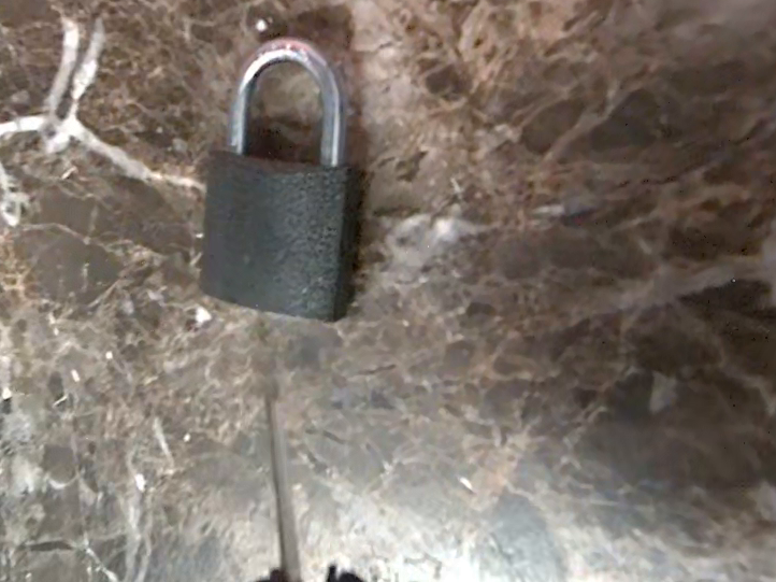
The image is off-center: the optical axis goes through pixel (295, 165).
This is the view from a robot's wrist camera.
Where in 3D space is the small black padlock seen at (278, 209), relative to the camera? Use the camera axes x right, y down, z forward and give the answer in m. [-0.003, 0.001, 0.138]
